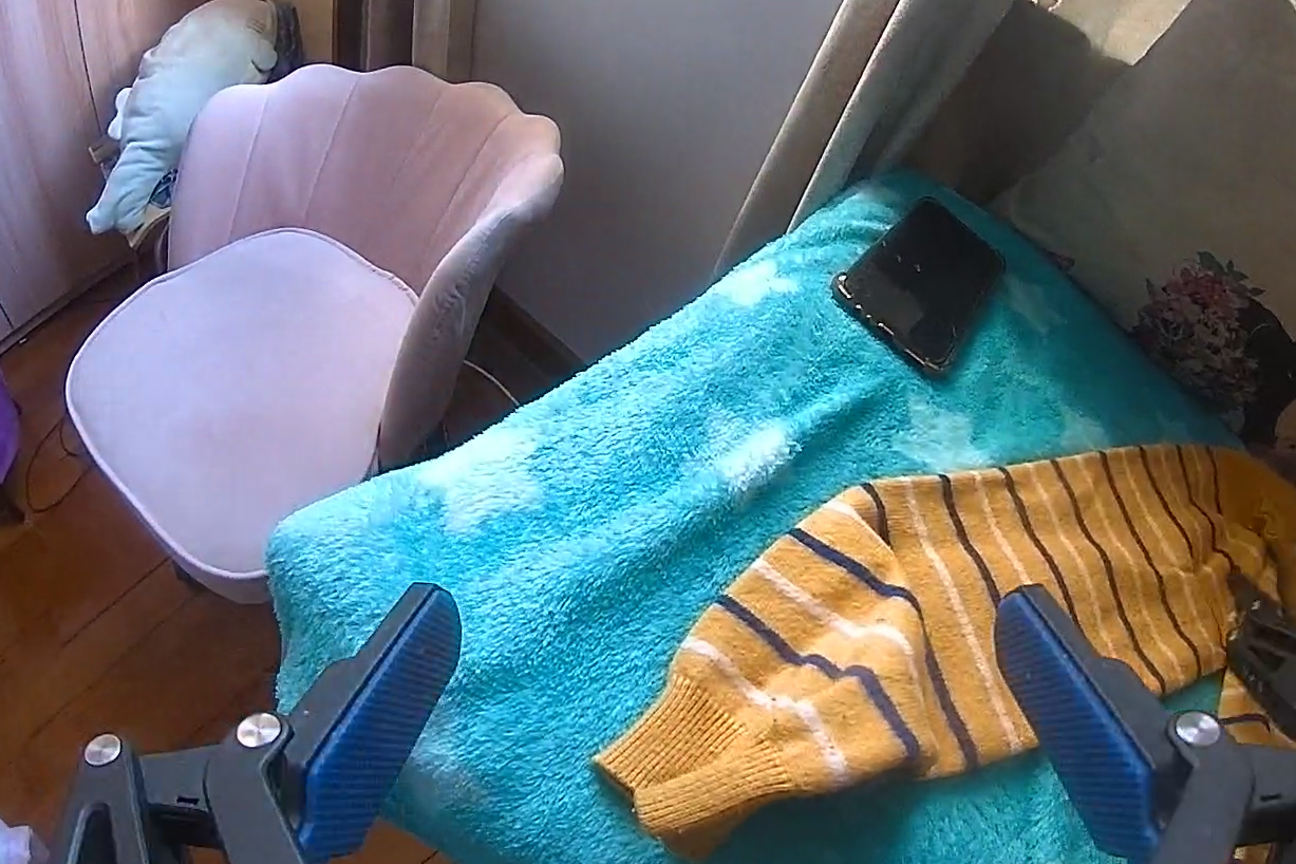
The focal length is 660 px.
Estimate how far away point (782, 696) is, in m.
0.19
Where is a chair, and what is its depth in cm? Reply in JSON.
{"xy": [315, 285], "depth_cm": 62.4}
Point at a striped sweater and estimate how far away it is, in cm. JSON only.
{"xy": [959, 625], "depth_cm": 24.2}
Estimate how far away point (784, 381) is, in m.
0.29
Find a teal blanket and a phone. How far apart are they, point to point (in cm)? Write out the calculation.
Teal blanket: pixel (632, 496), depth ~ 23.9 cm
Phone: pixel (922, 296), depth ~ 36.3 cm
Gap in the image plane ~ 17.7 cm
Depth gap = 36.3 - 23.9 = 12.4 cm
Total distance = sqrt(gap in the image plane**2 + depth gap**2) = sqrt(17.7**2 + 12.4**2) = 21.6 cm
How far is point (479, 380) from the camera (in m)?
1.12
